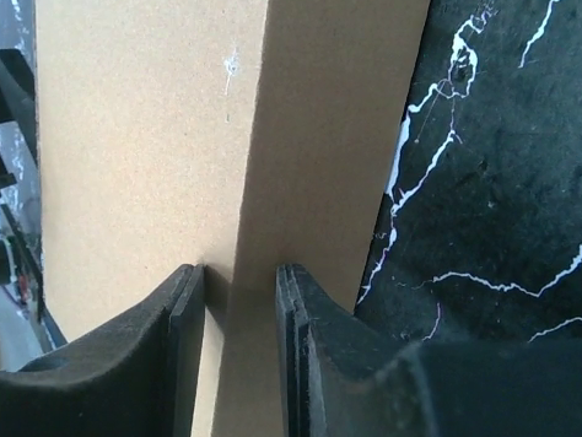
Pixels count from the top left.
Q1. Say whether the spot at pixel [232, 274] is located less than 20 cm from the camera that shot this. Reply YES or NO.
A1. YES

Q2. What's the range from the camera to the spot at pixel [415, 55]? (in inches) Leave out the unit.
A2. 5.9

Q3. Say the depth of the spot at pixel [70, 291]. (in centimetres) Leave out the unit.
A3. 26.4

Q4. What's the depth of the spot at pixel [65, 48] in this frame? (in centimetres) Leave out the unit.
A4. 23.3

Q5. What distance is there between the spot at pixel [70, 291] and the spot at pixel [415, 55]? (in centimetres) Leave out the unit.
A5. 21.8

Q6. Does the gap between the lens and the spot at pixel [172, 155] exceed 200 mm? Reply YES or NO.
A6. NO

